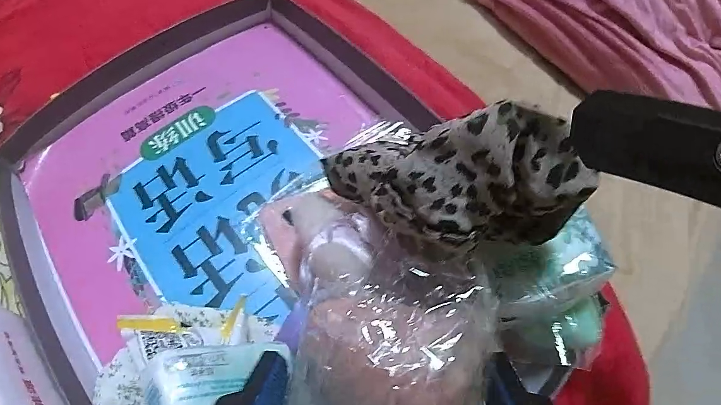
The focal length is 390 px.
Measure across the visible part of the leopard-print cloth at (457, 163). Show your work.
True span: about 3.4 cm
Endpoints: (445, 122), (481, 240)
Span in pixels = sqrt((481 - 445)^2 + (240 - 122)^2) = 123 px
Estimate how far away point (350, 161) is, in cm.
14.1
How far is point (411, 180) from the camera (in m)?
0.108
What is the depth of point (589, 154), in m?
0.079
